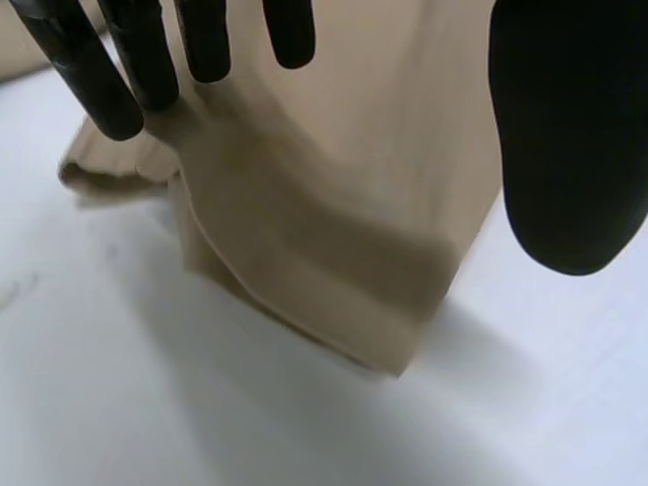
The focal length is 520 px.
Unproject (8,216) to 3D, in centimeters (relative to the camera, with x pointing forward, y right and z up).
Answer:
(24.8, -15.9, 1.3)

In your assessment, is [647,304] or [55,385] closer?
[647,304]

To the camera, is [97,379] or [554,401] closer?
[554,401]

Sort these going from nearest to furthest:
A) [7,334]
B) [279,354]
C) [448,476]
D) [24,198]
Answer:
[448,476] < [279,354] < [7,334] < [24,198]

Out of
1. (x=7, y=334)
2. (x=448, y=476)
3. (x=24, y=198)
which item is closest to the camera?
(x=448, y=476)

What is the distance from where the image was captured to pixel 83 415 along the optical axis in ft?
0.590

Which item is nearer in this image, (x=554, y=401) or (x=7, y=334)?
(x=554, y=401)

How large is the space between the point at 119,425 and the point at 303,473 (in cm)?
6.8

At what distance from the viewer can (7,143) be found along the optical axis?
0.926 feet

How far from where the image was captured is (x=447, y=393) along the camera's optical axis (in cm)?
15.4

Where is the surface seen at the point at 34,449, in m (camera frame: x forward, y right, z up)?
(0.178, -0.102, -0.073)

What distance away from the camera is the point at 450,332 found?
0.532 feet

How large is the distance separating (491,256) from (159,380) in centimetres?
12.2

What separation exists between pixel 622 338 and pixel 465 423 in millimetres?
51

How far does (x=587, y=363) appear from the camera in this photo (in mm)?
150

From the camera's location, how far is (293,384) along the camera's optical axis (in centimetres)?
16.6

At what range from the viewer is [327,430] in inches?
6.16

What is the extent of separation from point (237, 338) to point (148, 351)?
0.036 metres

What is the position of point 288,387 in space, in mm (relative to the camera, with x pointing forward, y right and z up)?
(166, -12, -46)

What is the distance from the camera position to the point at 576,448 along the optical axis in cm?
14.0

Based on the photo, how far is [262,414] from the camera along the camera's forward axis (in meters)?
0.164

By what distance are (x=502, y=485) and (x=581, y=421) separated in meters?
0.028

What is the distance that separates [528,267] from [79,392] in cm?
16.3
